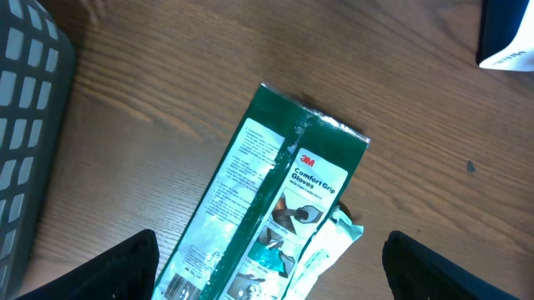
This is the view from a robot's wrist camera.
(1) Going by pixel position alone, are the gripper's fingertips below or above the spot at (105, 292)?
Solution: Above
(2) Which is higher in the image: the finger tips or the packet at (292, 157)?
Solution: The packet at (292, 157)
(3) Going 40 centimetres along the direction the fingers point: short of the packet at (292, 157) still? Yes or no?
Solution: No
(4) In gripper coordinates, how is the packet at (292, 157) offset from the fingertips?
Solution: Right: 2.6 centimetres / down: 6.6 centimetres / forward: 19.4 centimetres
